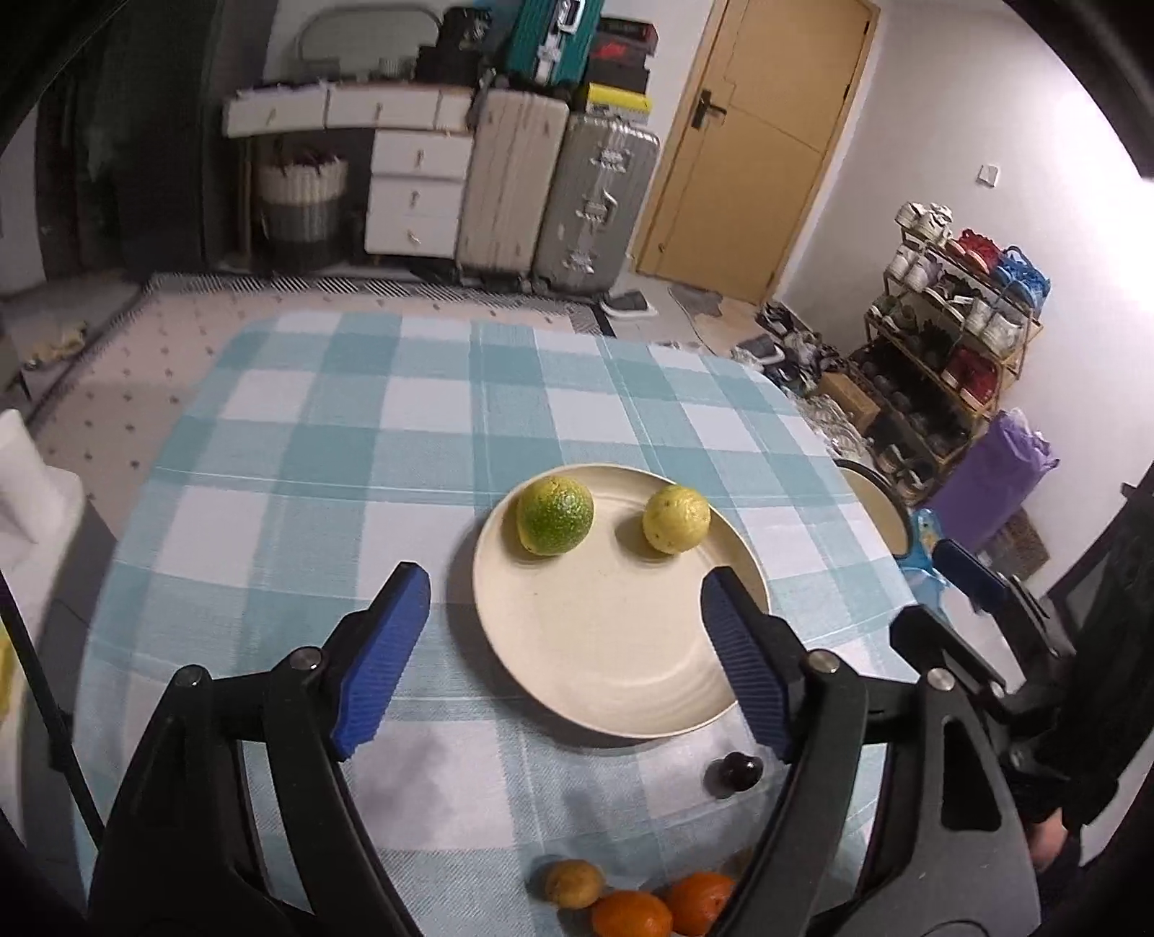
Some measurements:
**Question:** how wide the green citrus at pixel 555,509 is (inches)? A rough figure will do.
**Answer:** My estimate is 2 inches.

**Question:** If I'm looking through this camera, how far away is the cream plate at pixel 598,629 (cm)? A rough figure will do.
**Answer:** It's 28 centimeters away.

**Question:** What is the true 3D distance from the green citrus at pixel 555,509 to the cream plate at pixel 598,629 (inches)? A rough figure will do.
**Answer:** Somewhere around 3 inches.

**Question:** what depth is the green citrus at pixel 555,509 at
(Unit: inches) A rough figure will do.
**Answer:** The green citrus at pixel 555,509 sits about 11 inches away.

